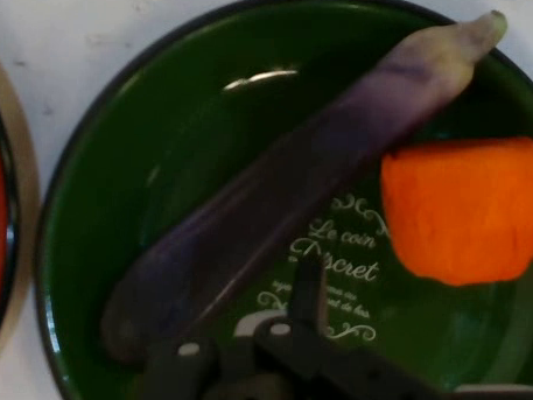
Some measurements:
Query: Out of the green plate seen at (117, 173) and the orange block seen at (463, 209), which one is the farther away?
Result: The green plate
